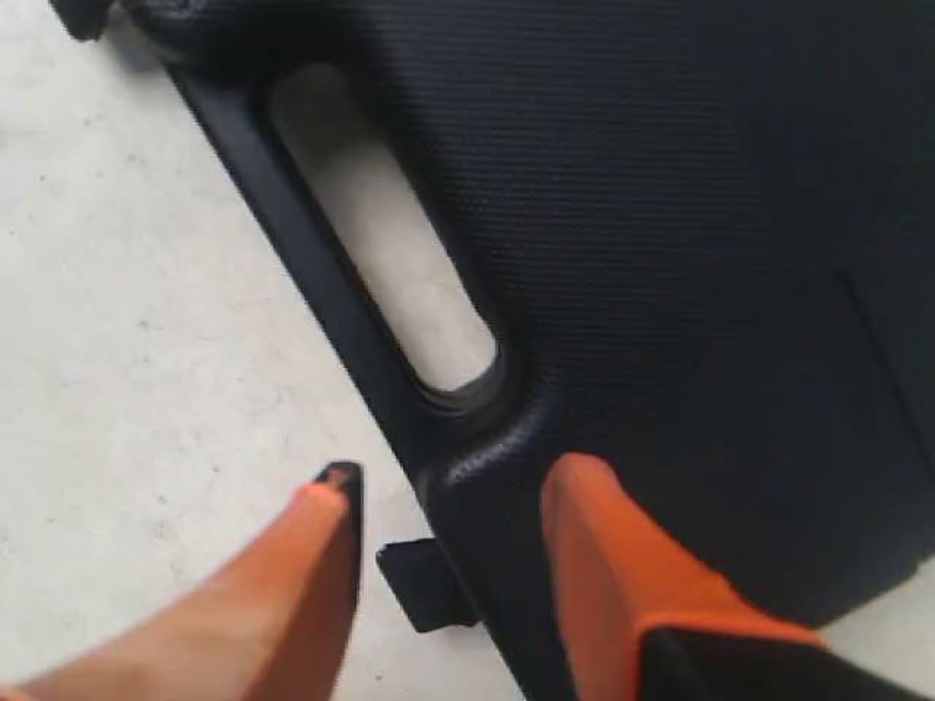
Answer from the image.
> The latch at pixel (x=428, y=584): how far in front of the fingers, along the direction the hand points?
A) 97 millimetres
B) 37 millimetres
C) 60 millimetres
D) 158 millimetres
C
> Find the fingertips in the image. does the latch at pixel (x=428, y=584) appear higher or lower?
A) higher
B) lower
B
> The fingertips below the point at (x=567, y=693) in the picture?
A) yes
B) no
B
